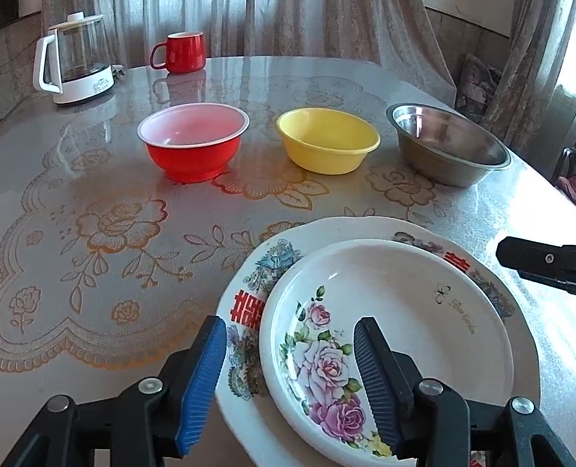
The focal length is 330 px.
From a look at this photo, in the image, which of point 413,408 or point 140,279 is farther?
point 140,279

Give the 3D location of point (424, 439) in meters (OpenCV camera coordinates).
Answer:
(0.032, 0.048, 0.059)

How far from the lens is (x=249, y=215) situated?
288 mm

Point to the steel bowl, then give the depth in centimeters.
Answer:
[448, 145], 39.8 centimeters

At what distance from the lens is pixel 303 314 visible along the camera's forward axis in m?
0.189

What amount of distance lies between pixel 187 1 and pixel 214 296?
1.742 m

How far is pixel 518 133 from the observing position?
1821mm

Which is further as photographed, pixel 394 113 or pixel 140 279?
pixel 394 113

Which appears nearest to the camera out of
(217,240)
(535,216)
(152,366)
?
(152,366)

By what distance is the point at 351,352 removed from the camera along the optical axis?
177 millimetres

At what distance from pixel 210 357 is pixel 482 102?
268.3cm

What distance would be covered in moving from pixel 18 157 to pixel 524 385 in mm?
609

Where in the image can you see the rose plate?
(402, 345)

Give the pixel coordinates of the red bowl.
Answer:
(192, 142)

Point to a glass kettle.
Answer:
(73, 59)

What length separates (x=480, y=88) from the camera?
202.0 cm

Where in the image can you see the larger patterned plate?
[288, 259]

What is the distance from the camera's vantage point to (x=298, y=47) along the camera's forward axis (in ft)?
5.220

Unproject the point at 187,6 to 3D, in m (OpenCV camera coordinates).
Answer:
(-0.528, -1.200, 1.341)

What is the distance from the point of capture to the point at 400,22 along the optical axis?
1518 mm

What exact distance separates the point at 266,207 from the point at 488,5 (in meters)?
2.802

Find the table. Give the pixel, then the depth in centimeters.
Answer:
[28,371], 15.2 centimeters

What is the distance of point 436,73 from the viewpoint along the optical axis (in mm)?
1719
